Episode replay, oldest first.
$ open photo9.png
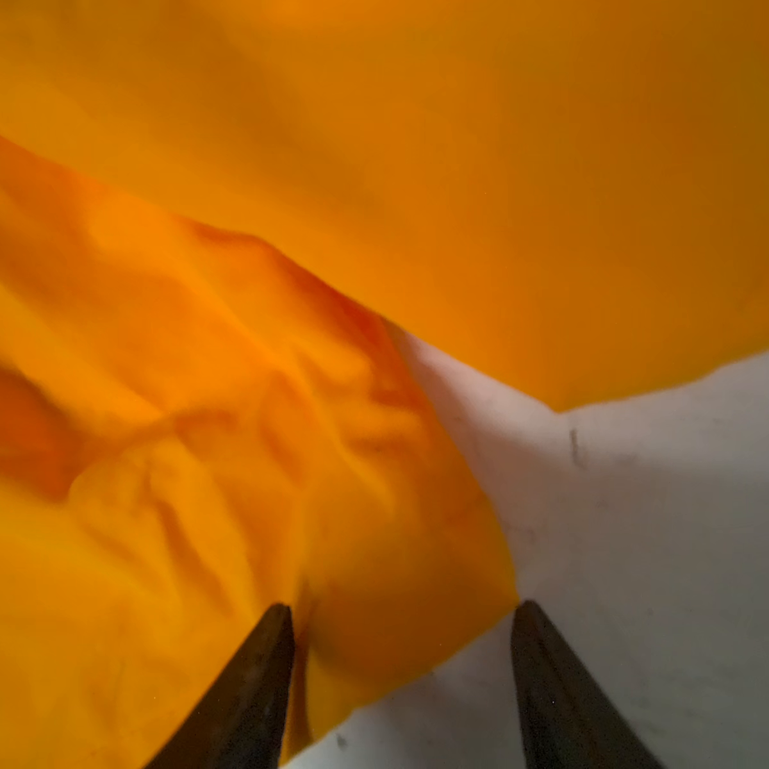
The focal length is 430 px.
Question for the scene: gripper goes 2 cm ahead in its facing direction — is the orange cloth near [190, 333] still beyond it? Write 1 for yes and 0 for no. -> 1
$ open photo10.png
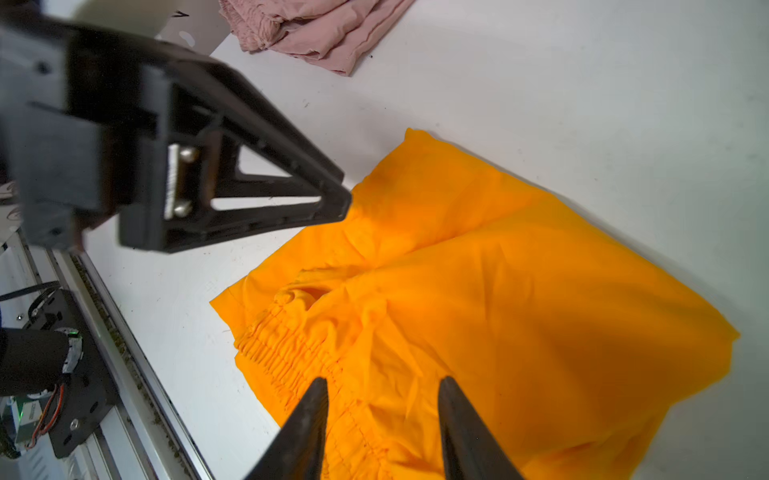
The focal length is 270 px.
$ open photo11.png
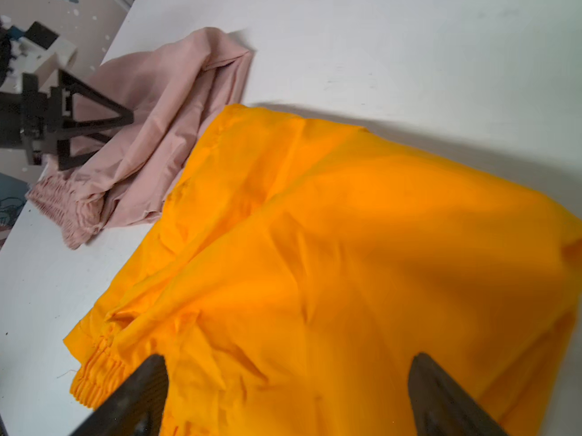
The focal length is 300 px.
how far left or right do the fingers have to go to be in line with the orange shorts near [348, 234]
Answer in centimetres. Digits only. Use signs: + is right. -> 3.4
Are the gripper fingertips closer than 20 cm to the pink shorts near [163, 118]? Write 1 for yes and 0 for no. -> 0
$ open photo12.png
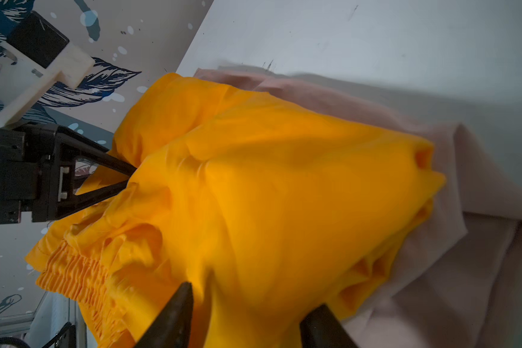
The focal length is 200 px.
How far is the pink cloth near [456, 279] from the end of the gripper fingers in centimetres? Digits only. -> 10.9
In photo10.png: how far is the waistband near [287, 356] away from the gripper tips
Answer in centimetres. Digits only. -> 13.3
